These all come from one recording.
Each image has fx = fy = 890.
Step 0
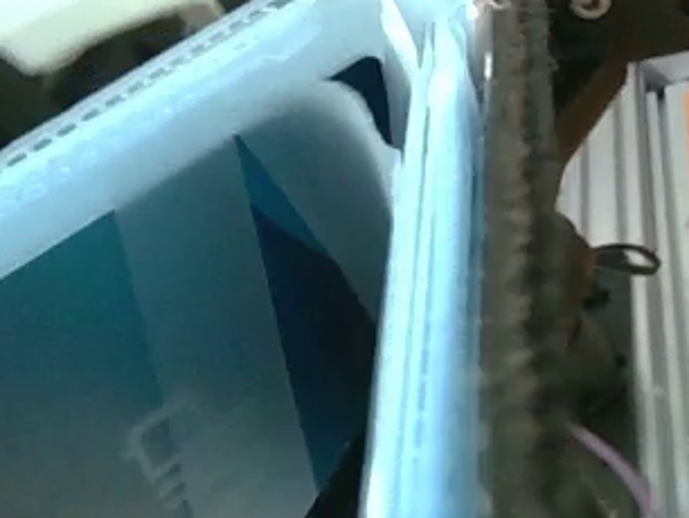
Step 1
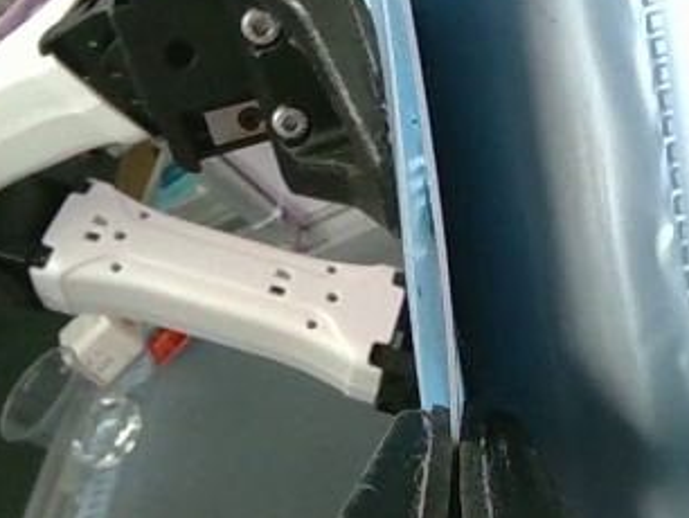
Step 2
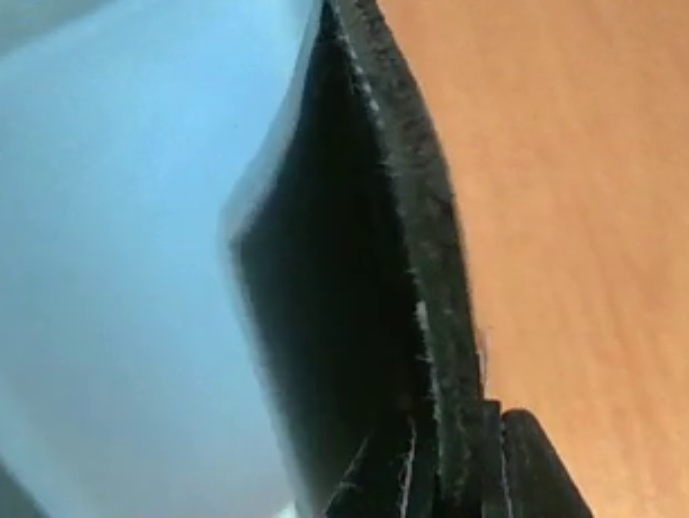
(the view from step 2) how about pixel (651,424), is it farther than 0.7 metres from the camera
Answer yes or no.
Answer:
no
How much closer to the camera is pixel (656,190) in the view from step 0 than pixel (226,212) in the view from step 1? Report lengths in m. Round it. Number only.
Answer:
0.36
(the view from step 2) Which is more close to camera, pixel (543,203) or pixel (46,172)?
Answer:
pixel (46,172)
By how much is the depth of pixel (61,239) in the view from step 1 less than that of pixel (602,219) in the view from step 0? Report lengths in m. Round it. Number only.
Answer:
0.15
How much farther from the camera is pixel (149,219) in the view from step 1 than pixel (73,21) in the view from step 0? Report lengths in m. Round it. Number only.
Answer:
0.11
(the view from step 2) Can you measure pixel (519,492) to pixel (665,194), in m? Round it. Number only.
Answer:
0.33
